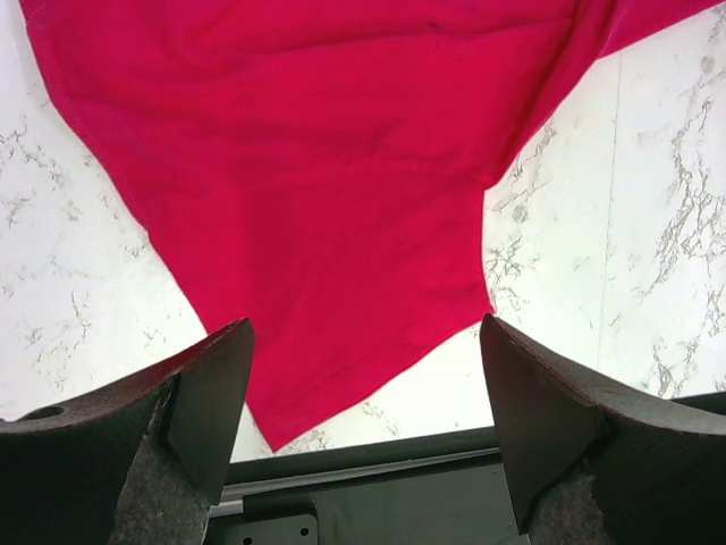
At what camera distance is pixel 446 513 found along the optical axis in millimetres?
356

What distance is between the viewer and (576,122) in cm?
32.6

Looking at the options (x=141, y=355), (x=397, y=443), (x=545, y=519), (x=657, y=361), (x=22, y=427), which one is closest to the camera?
(x=22, y=427)

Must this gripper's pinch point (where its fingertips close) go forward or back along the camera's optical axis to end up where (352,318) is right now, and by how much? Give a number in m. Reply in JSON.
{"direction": "forward", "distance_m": 0.161}

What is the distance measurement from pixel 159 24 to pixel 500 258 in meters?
0.266

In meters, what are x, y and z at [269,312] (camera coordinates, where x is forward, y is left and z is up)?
(0.297, 0.067, -0.025)

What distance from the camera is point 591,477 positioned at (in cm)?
7.5

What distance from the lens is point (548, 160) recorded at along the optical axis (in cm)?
32.6

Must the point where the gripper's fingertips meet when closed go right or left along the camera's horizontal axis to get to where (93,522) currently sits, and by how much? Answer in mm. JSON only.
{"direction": "left", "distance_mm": 40}

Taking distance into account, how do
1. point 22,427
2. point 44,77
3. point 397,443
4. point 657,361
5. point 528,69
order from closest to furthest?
point 22,427
point 44,77
point 528,69
point 397,443
point 657,361

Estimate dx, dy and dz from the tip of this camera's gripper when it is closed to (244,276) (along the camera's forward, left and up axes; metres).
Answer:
(0.139, 0.079, 0.017)

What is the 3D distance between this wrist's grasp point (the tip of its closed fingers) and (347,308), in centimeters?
16.0

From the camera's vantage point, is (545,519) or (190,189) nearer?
(545,519)

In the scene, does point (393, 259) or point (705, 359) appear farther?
point (705, 359)

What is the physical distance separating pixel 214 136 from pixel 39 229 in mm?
116

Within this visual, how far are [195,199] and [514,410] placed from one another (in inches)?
8.96

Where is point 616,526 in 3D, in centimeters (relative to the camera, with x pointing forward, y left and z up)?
(7.0, -3.9, -4.0)

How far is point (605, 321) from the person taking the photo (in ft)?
1.192

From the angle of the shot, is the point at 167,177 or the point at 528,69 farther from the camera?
the point at 528,69

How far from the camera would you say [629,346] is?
374mm

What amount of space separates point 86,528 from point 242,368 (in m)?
0.070

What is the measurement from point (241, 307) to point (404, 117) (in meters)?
0.164

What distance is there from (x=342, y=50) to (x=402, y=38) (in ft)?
0.132

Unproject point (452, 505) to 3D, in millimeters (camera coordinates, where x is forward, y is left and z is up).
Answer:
(356, -67, -186)

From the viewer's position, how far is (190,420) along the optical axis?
3.81 inches

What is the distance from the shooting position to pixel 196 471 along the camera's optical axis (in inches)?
3.95

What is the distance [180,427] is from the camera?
0.302ft
